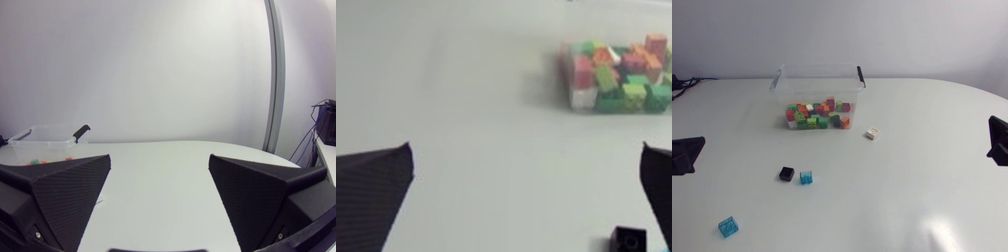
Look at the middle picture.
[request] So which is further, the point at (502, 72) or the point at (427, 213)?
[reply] the point at (502, 72)
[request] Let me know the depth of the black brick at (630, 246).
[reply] 32.5 cm
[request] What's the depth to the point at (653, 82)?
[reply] 43.6 cm
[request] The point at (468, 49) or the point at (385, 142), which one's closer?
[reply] the point at (385, 142)
